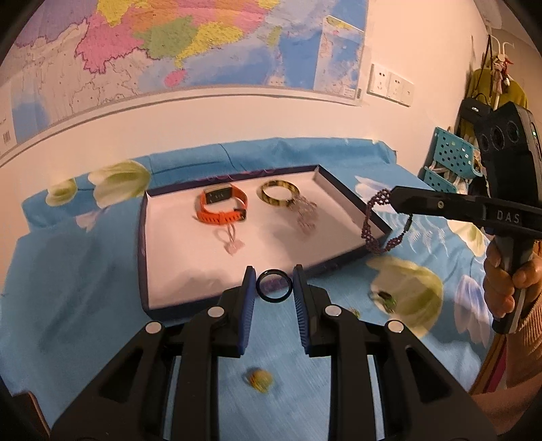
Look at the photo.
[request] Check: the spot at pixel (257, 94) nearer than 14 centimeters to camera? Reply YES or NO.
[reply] NO
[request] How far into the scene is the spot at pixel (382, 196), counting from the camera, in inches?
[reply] around 6.0 inches
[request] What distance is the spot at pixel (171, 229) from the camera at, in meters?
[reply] around 0.246 meters
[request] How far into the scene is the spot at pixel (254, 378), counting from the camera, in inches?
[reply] around 5.1 inches
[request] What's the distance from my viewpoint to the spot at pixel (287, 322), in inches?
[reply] around 7.0 inches
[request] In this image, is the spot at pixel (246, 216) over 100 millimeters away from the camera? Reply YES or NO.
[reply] YES
